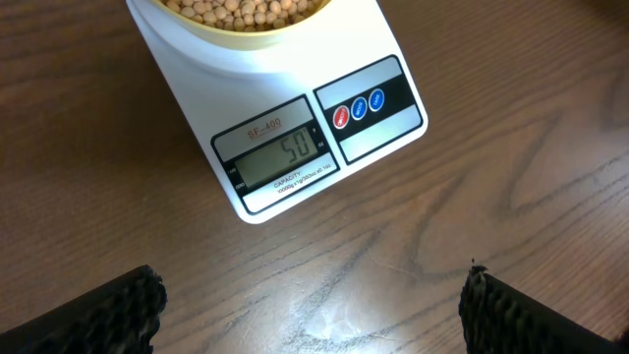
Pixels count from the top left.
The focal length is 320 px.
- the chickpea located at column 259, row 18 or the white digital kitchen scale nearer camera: The chickpea
